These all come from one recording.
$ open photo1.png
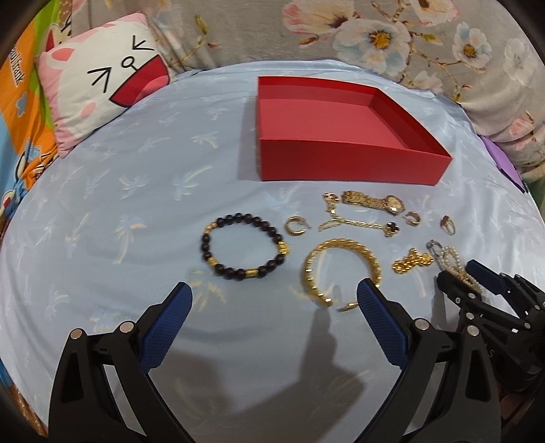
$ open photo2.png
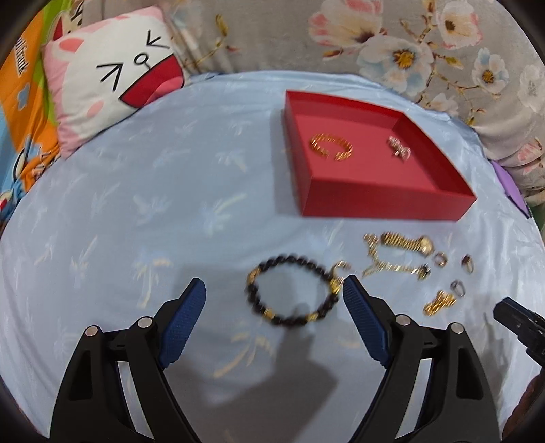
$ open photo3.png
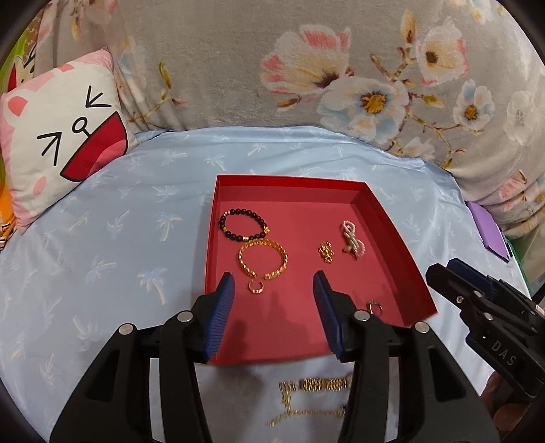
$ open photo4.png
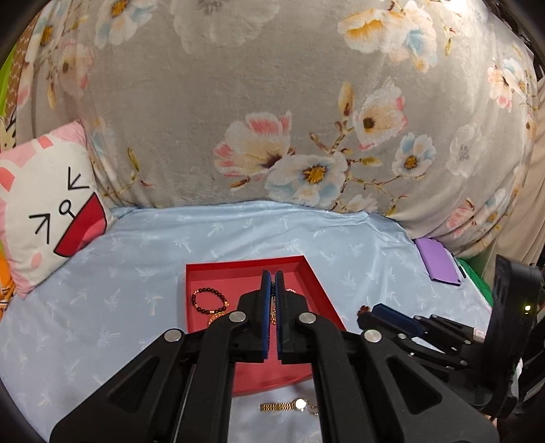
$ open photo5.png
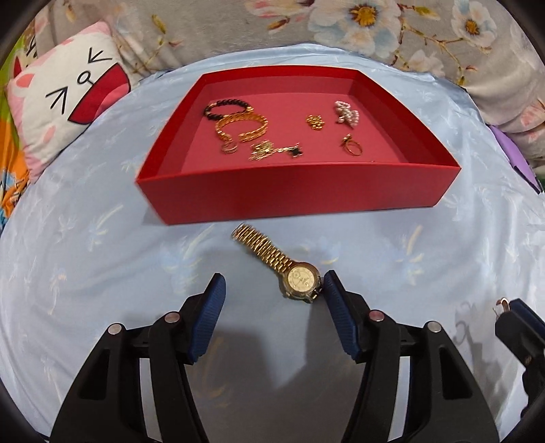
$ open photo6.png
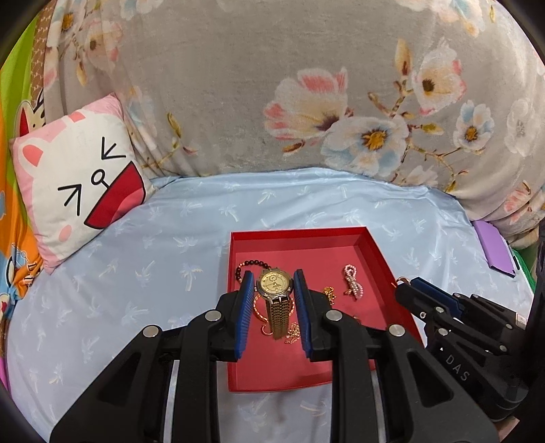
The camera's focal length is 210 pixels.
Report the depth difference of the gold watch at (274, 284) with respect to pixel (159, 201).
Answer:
Around -310 millimeters
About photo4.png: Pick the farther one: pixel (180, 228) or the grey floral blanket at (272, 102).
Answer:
Pixel (180, 228)
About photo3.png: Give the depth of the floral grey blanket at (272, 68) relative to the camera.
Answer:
Around 346 millimeters
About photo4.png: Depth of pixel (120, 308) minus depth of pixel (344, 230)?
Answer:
Around -289 millimeters
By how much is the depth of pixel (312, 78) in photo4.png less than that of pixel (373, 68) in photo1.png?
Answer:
76 millimeters
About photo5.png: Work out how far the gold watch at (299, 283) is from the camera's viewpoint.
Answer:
Around 115 millimeters
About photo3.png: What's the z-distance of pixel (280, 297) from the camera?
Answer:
Around 222 millimeters
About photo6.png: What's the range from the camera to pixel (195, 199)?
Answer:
Around 443 millimeters
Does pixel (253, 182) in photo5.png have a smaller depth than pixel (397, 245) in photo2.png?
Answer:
Yes
